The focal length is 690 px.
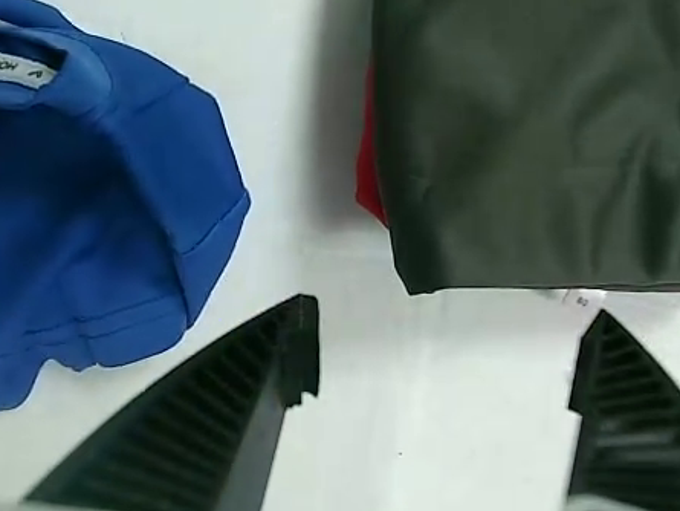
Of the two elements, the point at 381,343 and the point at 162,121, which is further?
the point at 381,343

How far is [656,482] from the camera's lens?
85 mm

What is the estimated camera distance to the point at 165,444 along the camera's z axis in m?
0.095

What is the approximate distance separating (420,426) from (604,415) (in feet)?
0.650

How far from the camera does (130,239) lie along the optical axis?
250 millimetres

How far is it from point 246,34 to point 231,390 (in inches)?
8.57

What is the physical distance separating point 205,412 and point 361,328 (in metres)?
0.190

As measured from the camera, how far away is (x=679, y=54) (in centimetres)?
25.5

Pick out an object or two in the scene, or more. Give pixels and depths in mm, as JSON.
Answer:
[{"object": "folded dark shirt", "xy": [586, 83], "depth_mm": 247}]

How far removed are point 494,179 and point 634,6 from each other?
91mm

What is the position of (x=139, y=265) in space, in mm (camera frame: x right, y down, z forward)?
(-72, 3, 252)

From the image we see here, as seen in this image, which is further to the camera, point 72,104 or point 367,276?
point 367,276

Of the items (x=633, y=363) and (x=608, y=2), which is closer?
(x=633, y=363)

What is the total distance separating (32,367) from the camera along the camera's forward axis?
0.254 m

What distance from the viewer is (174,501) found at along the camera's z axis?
8.6 centimetres

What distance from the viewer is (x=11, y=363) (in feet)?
0.808

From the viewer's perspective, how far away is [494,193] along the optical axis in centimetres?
23.2

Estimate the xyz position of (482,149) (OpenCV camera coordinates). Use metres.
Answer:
(0.049, -0.037, 0.236)
